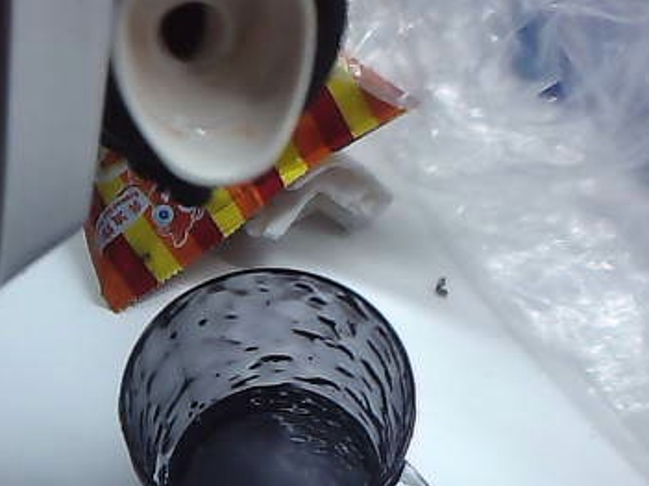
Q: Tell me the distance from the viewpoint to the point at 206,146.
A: About 16.4 cm.
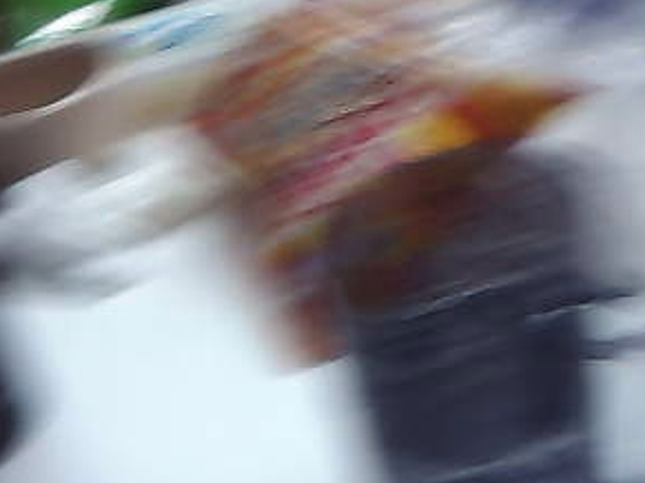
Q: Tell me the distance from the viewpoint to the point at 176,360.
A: About 40.3 cm.
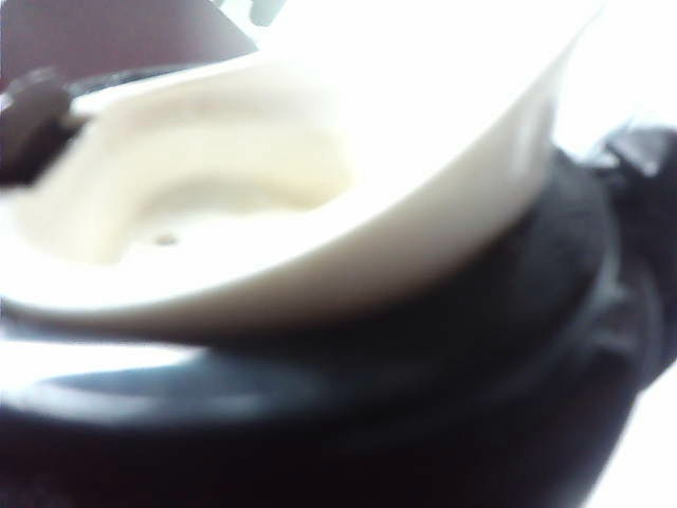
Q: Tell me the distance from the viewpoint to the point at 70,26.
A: About 42.5 cm.
